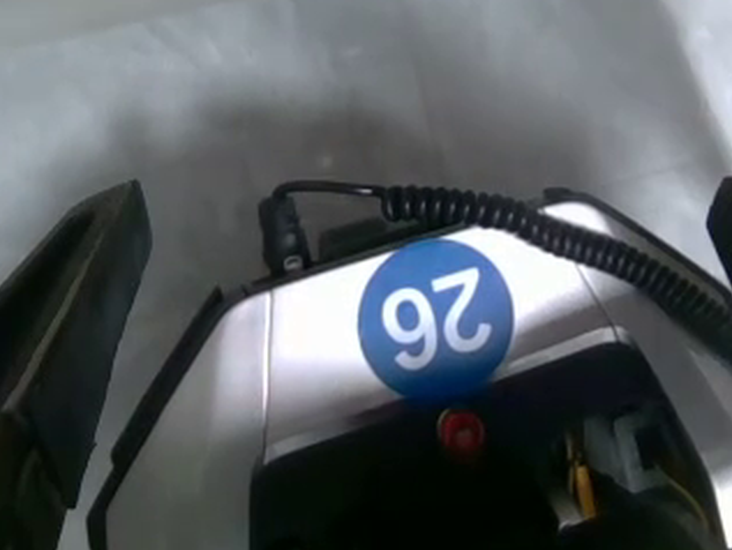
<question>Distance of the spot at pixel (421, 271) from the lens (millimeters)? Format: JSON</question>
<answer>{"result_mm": 460}</answer>
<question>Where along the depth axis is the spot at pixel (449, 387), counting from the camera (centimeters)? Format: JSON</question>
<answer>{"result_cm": 47.2}</answer>
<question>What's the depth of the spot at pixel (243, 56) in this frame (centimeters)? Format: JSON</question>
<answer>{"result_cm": 63.4}</answer>
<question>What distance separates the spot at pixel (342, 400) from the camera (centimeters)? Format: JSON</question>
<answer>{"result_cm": 45.9}</answer>
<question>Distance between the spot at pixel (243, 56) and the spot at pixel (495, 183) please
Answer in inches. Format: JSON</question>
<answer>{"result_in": 10.0}</answer>
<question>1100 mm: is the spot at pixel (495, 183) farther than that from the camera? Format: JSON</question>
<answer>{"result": false}</answer>
